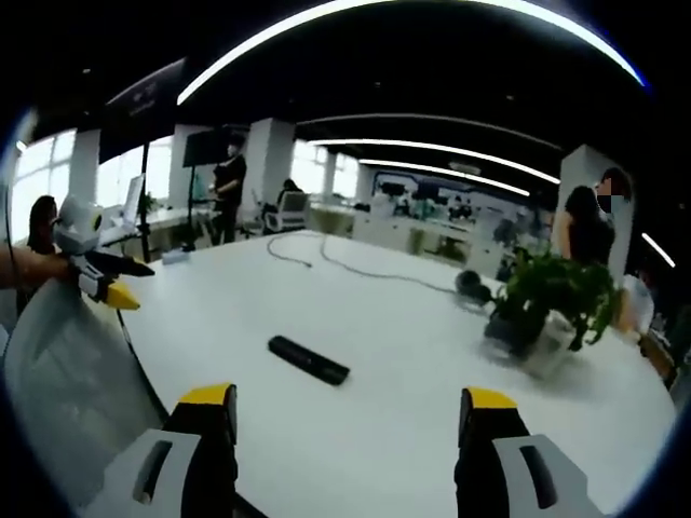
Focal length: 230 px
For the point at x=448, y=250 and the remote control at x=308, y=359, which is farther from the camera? the point at x=448, y=250
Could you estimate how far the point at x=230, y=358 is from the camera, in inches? 13 in
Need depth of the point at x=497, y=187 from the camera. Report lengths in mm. 3889 mm
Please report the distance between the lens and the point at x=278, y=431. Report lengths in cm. 23 cm
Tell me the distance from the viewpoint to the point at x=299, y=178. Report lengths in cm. 428 cm
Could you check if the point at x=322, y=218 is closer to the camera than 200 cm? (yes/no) no
